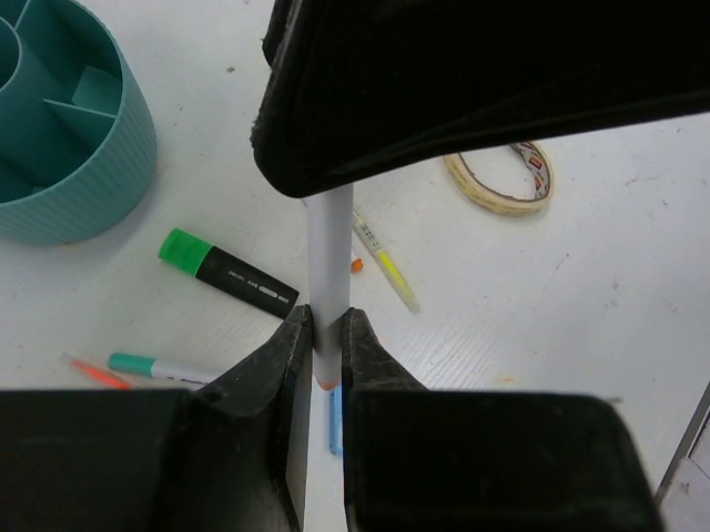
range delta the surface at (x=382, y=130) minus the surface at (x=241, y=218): -273 millimeters
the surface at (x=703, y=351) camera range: 364 millimeters
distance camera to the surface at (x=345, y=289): 135 millimeters
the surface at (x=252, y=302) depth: 319 millimeters
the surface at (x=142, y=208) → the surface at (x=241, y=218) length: 76 millimeters
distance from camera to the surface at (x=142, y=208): 335 millimeters
